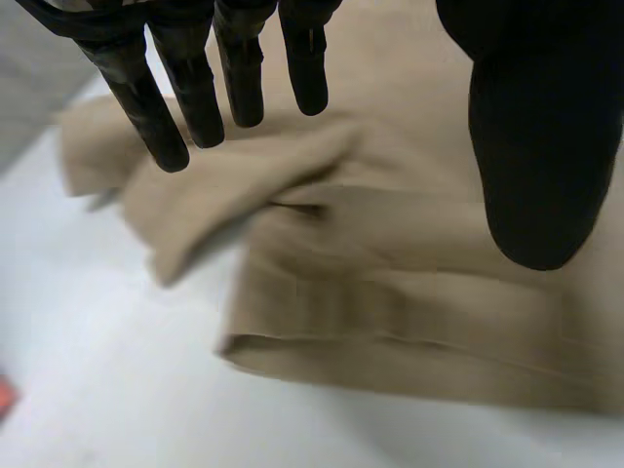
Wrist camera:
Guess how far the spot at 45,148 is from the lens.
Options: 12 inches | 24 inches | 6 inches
24 inches
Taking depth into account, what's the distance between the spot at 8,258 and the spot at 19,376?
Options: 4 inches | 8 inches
8 inches
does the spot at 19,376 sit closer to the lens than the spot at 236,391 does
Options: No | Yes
No
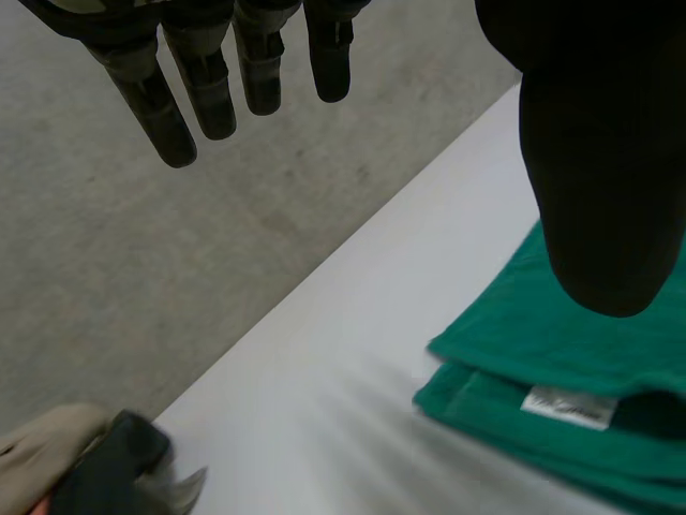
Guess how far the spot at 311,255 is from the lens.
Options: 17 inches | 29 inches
29 inches
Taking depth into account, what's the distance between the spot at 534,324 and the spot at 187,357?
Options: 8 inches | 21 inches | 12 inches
21 inches
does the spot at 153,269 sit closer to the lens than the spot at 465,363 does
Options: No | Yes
No
